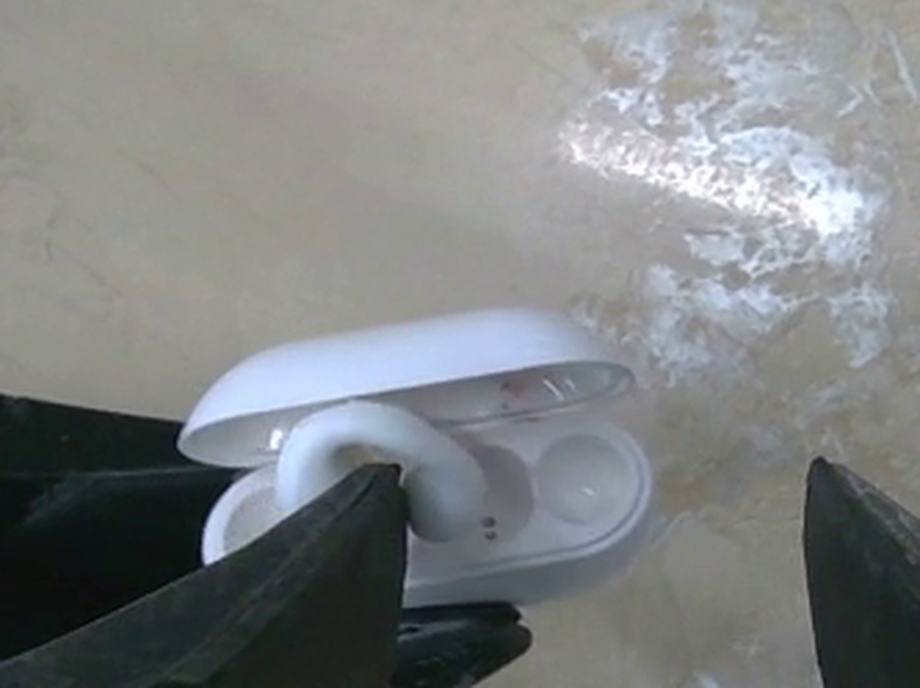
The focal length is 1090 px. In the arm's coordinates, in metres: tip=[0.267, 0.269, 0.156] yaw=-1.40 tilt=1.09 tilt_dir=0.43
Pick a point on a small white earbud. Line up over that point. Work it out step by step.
Small white earbud: at (357, 435)
Spot straight below the gripper: (631, 489)
Gap right in the image ~ -0.028 m
Gap up in the image ~ 0.007 m
Image right, in the arm's axes = (cos(yaw), sin(yaw)) = (cos(-1.40), sin(-1.40)) = (0.170, -0.985)
Image up, in the arm's axes = (-sin(yaw), cos(yaw)) = (0.985, 0.170)
Move = gap right * image right + gap up * image up = -0.028 * (0.170, -0.985) + 0.007 * (0.985, 0.170) = (0.002, 0.029) m
Goal = tip + move = (0.267, 0.269) + (0.002, 0.029) = (0.269, 0.298) m
Distance to move = sqrt(0.002**2 + 0.029**2) = 0.029 m
Already lined up (within 0.02 m)? 0.029 >= 0.02, so no
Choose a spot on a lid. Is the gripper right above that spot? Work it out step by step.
Lid: at (462, 368)
Spot straight below the gripper: (631, 489)
Gap right in the image ~ -0.016 m
Gap up in the image ~ 0.016 m
Image right, in the arm's axes = (cos(yaw), sin(yaw)) = (cos(-1.40), sin(-1.40)) = (0.170, -0.985)
Image up, in the arm's axes = (-sin(yaw), cos(yaw)) = (0.985, 0.170)
Move = gap right * image right + gap up * image up = -0.016 * (0.170, -0.985) + 0.016 * (0.985, 0.170) = (0.013, 0.018) m
Goal = tip + move = (0.267, 0.269) + (0.013, 0.018) = (0.280, 0.287) m
Distance to move = sqrt(0.013**2 + 0.018**2) = 0.022 m
Lined up (within 0.02 m)? 0.022 >= 0.02, so no
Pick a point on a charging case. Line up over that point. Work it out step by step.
Charging case: at (518, 382)
Spot straight below the gripper: (631, 489)
Gap right in the image ~ -0.013 m
Gap up in the image ~ 0.015 m
Image right, in the arm's axes = (cos(yaw), sin(yaw)) = (cos(-1.40), sin(-1.40)) = (0.170, -0.985)
Image up, in the arm's axes = (-sin(yaw), cos(yaw)) = (0.985, 0.170)
Move = gap right * image right + gap up * image up = -0.013 * (0.170, -0.985) + 0.015 * (0.985, 0.170) = (0.013, 0.015) m
Goal = tip + move = (0.267, 0.269) + (0.013, 0.015) = (0.280, 0.284) m
Distance to move = sqrt(0.013**2 + 0.015**2) = 0.01985 m
Already lined up (within 0.02 m)? 0.01985 < 0.02, so yes
